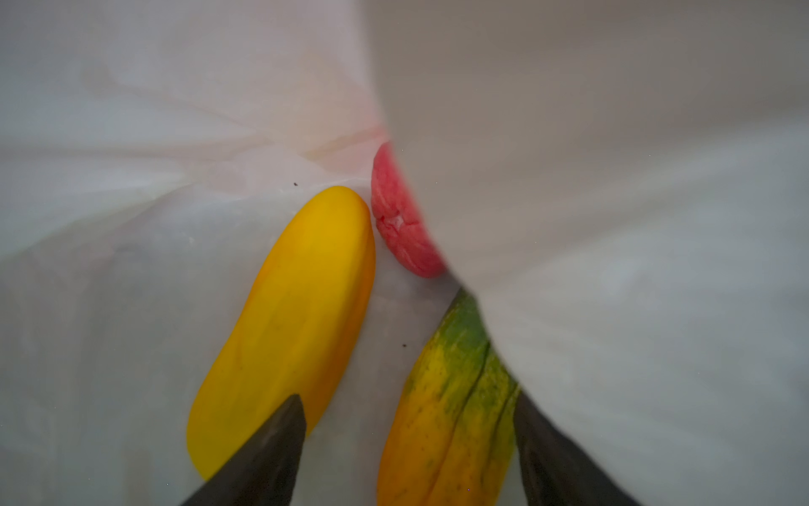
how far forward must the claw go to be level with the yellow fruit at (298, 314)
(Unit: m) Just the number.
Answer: 0.034
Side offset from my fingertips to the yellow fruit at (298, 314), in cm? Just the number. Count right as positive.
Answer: -4.6
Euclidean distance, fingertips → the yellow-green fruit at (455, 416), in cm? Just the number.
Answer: 3.3
